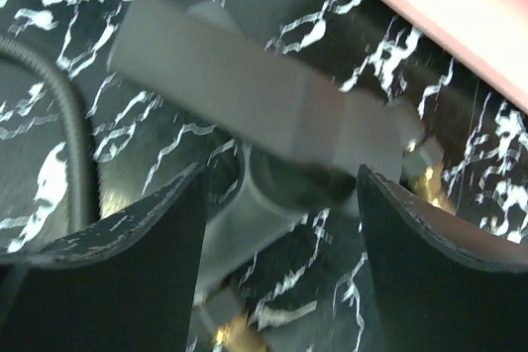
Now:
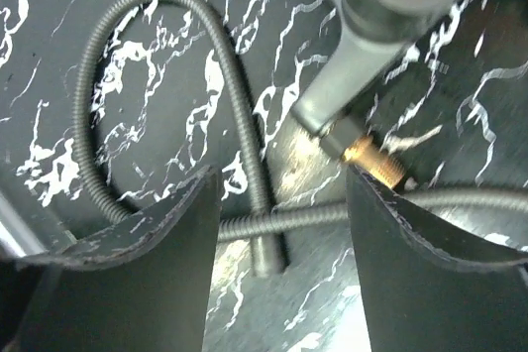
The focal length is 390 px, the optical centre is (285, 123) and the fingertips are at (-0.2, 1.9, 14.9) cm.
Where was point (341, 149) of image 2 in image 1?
[213, 328]
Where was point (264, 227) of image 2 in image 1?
out of view
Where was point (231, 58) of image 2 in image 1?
[86, 161]
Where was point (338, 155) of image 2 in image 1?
[207, 339]
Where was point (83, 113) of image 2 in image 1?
out of view
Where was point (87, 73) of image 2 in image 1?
out of view
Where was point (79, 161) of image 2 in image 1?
out of view
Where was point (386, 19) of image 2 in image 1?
[304, 194]
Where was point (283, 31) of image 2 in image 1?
[165, 149]
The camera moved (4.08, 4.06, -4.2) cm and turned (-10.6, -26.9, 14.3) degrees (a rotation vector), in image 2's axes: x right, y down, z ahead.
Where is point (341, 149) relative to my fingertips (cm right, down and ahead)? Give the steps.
In image 1: (213, 328)
Lens distortion: small
Without the rotation = (213, 328) rotated by (10.6, 26.9, -14.3) degrees = (441, 239)
Disparity in x = 441 - 341 = 100 px
Pixels from centre = 441 - 285 = 156 px
Depth = (focal length * move right - pixels from centre * move ahead) / disparity = (390 * 4.08 - 156 * (-4.2)) / 100 = (1591.2 - (-655.2)) / 100 = 2246.4 / 100 = 22.5 cm
Right of the camera = (x - centre x) * depth / focal length = (341 - 285) * 22.5 / 390 = 3.2 cm
Down from the camera = (y - centre y) * depth / focal length = (149 - 123) * 22.5 / 390 = 1.5 cm
From the fingertips = (right, down, depth) - fingertips = (3.2, 1.5, 22.5) - (-0.2, 1.9, 14.9) = (3.4, -0.4, 7.6) cm
Is that point where the fingertips would close? no
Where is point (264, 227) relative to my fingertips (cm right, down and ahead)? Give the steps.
In image 1: out of view, so can't triangulate
Depth by eye ≈ 24.0 cm
Right of the camera = (x - centre x) * depth / focal length = (264 - 285) * 24.0 / 390 = -1.3 cm
Down from the camera = (y - centre y) * depth / focal length = (227 - 123) * 24.0 / 390 = 6.4 cm
From the fingertips = (right, down, depth) - fingertips = (-1.3, 6.4, 24.0) - (-0.2, 1.9, 14.9) = (-1.1, 4.5, 9.1) cm
Is that point where the fingertips would close? no
